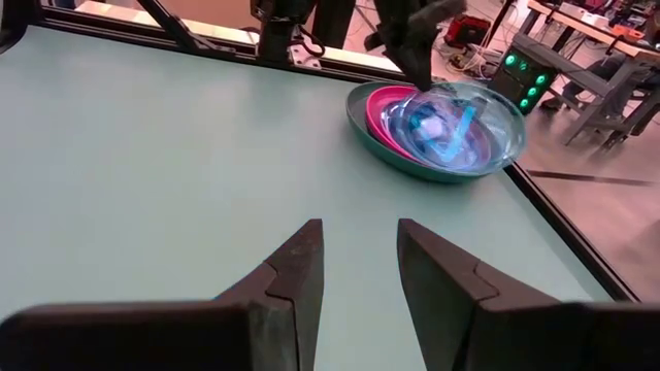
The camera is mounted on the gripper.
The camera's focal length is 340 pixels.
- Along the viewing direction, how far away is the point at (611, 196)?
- Around 263.6 centimeters.
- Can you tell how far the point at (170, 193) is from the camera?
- About 33.6 centimeters from the camera.
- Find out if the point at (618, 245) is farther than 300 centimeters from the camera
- No.
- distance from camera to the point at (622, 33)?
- 261.6 centimeters.
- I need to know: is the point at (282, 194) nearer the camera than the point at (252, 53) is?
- Yes.
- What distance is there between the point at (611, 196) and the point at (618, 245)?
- That's roughly 67.0 centimeters.
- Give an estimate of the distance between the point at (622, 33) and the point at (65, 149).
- ~363.6 centimeters
